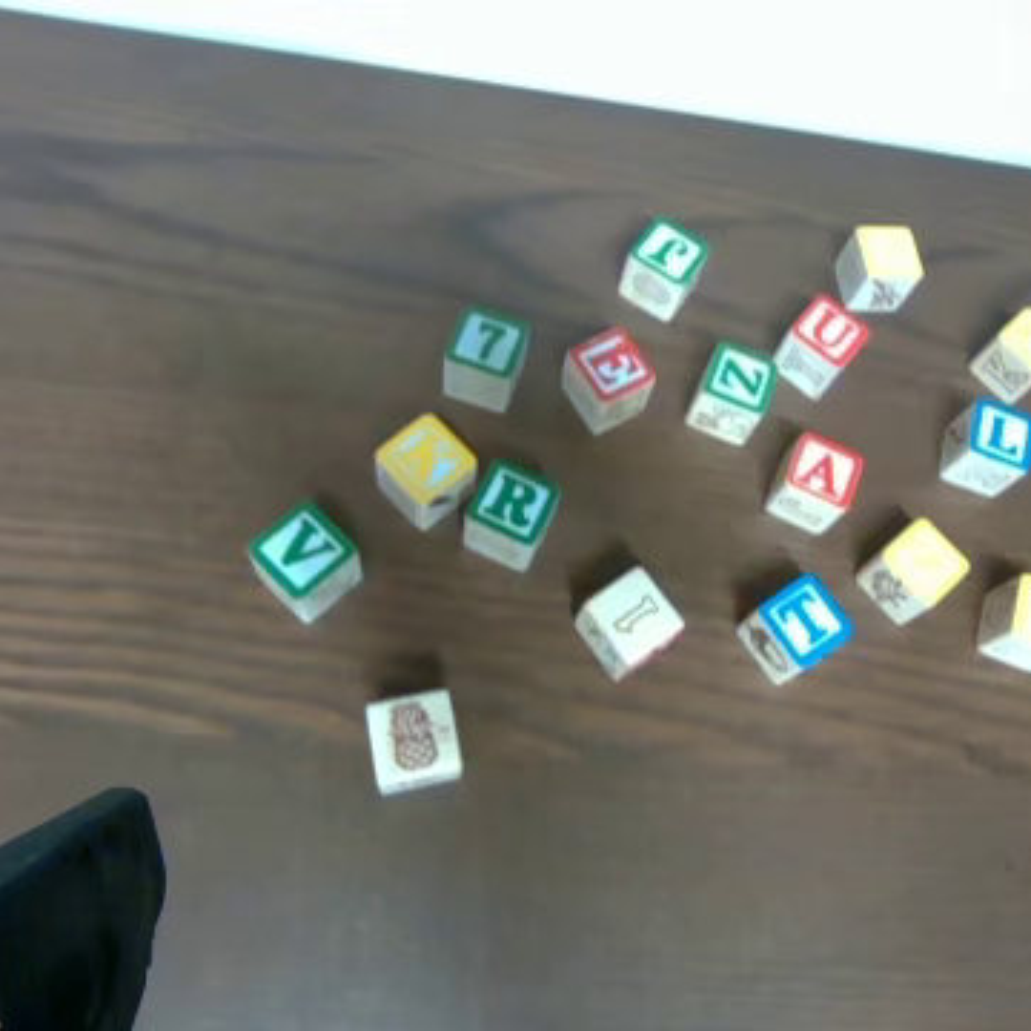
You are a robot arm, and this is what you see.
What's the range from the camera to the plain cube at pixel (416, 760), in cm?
32.9
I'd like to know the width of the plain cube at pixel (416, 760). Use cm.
3.0
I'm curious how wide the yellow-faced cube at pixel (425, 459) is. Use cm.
3.7
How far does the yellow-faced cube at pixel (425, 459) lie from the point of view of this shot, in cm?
37.4
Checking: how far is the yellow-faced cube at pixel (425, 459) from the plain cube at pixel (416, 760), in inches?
4.6
